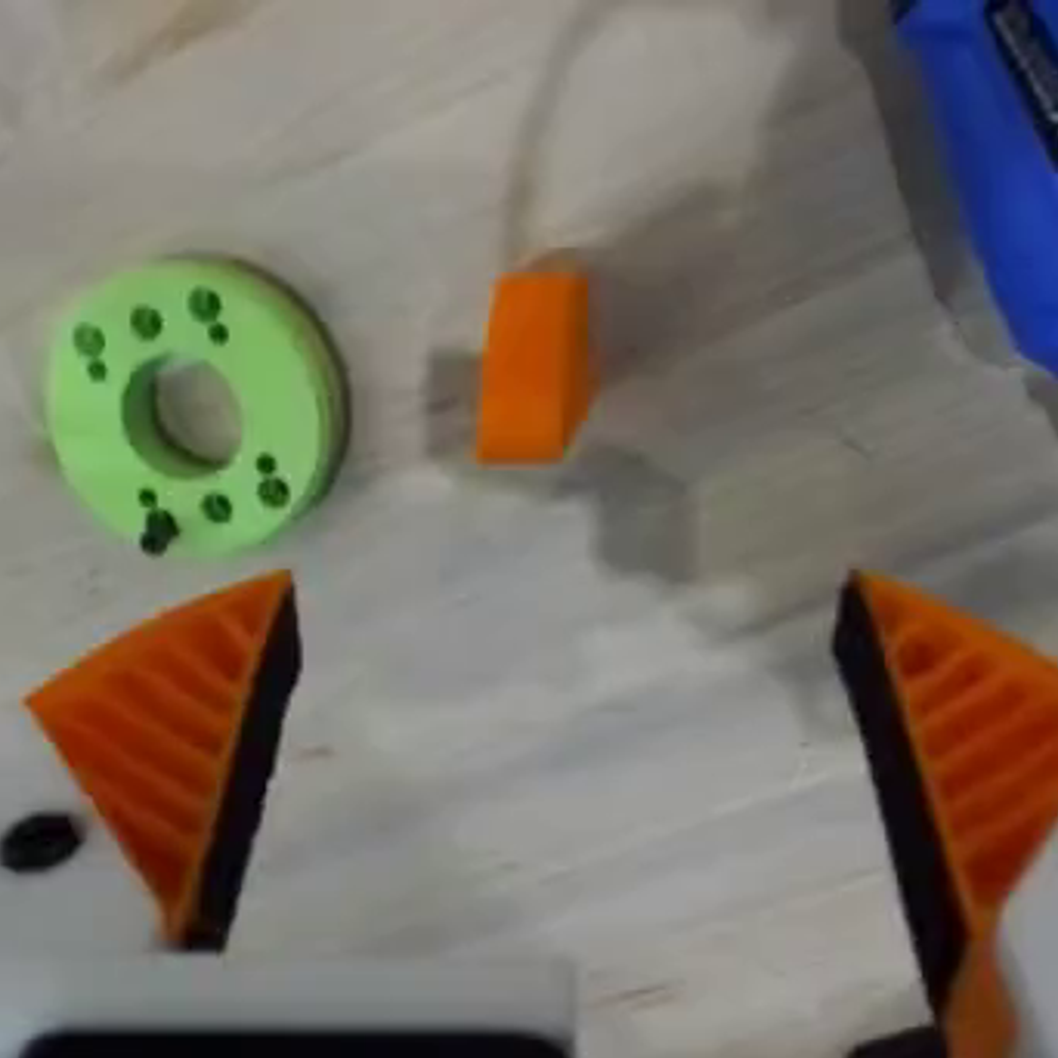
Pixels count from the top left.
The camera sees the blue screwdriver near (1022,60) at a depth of 0.26 meters.
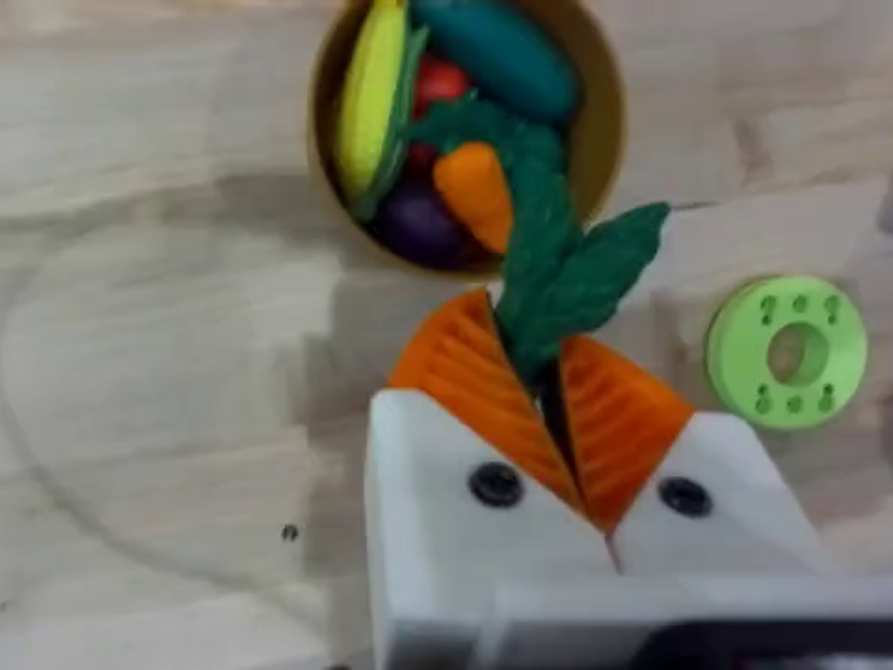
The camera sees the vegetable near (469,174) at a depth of 0.32 meters.
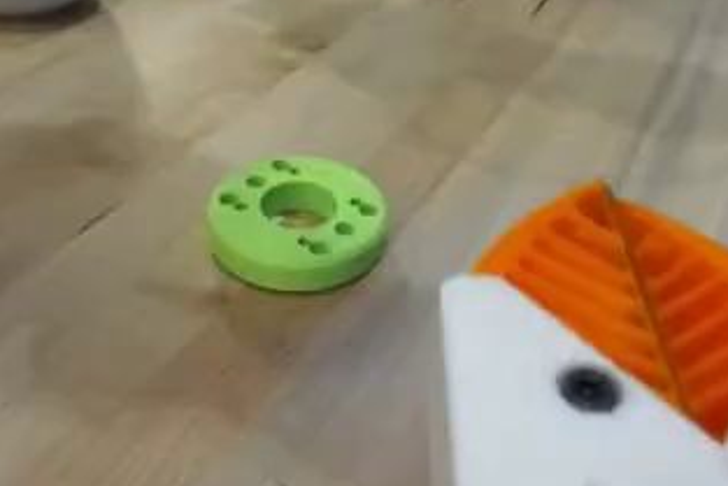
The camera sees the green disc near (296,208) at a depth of 0.44 meters.
